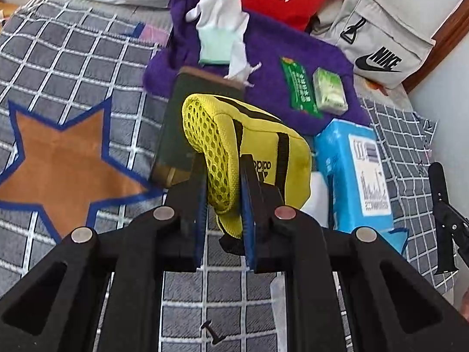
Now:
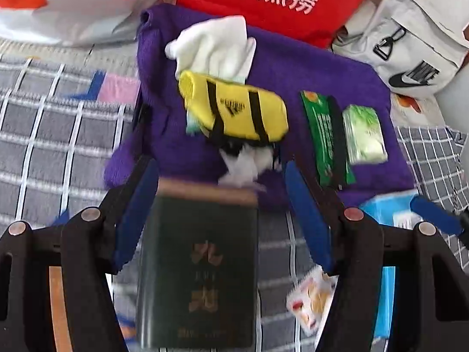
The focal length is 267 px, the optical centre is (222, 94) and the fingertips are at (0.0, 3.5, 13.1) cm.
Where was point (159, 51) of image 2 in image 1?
[184, 14]
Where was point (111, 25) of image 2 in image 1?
out of view
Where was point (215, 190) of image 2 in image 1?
[219, 78]
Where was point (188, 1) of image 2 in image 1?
out of view
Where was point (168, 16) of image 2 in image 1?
out of view
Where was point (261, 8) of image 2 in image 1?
out of view
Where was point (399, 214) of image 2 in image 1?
[355, 135]
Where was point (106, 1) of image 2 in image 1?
out of view
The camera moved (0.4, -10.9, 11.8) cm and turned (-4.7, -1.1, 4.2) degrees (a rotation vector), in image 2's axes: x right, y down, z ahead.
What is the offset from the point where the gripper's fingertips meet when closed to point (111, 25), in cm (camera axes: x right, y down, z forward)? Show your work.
Match in image 1: out of view, so can't triangulate
Depth by eye ≈ 25.5 cm
Right of the camera ≈ -11.6 cm
Down from the camera ≈ -7.2 cm
Offset = (right, down, depth) - fingertips = (-11.6, -7.2, 25.5) - (0.0, 3.5, 13.1) = (-11.6, -10.7, 12.4) cm
Between the fingers? no
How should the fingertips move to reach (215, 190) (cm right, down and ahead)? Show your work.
Match in image 1: (219, 78)
Lens distortion: small
With the camera's turn undone = (219, 78) rotated by (4.7, 1.1, -4.2) degrees = (222, 56)
Shift in y = 56 - 190 = -134 px
Pixels from centre = 56 - 94 = -38 px
Depth = (focal length * move down - pixels from centre * move ahead) / shift = (267 * (-10.9) - (-38) * 11.8) / (-134) = (-2910.3 - (-448.4)) / (-134) = -2461.9 / (-134) = 18.4 cm
Right of the camera ≈ -0.5 cm
Down from the camera ≈ 6.9 cm
Offset = (right, down, depth) - fingertips = (-0.5, 6.9, 18.4) - (0.0, 3.5, 13.1) = (-0.5, 3.4, 5.3) cm
Between the fingers? no
